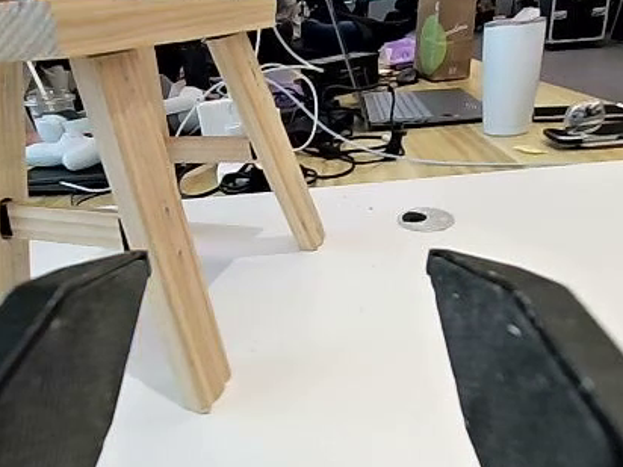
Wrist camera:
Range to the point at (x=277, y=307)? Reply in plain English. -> The estimated depth of the point at (x=277, y=307) from the camera is 35.9 cm.
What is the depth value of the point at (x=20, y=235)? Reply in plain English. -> The distance between the lens and the point at (x=20, y=235) is 24.3 cm.
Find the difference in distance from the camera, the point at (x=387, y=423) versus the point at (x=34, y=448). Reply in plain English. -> The range offset of the point at (x=387, y=423) beyond the point at (x=34, y=448) is 19.4 cm.
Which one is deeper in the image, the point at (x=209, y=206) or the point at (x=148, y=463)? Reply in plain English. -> Comparing the point at (x=209, y=206) and the point at (x=148, y=463), the more distant object is the point at (x=209, y=206).
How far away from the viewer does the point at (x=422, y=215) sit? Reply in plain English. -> The distance from the camera to the point at (x=422, y=215) is 47.7 cm.
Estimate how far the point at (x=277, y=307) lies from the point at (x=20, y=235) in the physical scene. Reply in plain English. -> Measured point to point, the point at (x=20, y=235) and the point at (x=277, y=307) are 18.5 cm apart.
